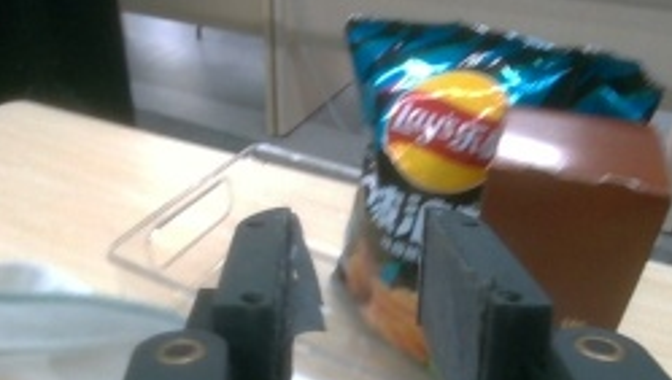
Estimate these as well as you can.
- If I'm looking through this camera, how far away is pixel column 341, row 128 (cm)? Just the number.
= 198.4
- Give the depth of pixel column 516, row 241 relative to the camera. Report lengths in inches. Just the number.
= 7.6
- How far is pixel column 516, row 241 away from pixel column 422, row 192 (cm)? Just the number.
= 9.0
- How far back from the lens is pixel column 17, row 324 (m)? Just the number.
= 0.206
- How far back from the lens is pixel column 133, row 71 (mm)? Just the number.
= 2339
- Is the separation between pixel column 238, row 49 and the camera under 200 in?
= Yes.
